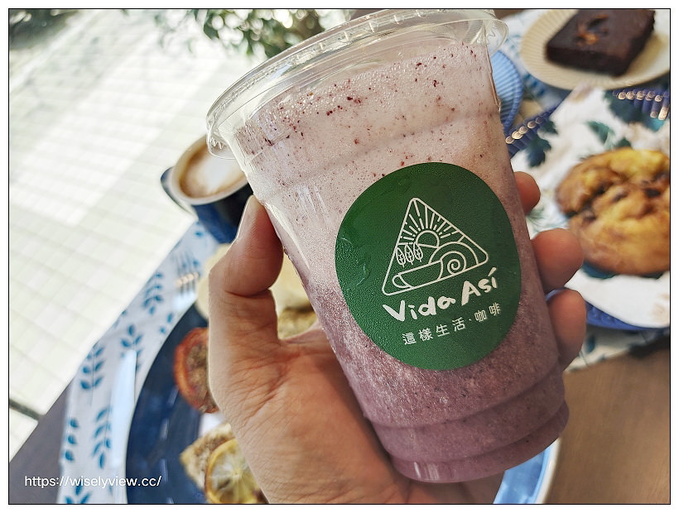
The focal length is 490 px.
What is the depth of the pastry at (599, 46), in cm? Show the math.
Endpoints: (546, 41), (648, 41)
Actual span ≈ 8.9 cm
Apparent span = 648 − 546 = 102 px
Distance = focal length × actual span ÷ apparent span = 490 × 8.9 ÷ 102 = 42.8 cm
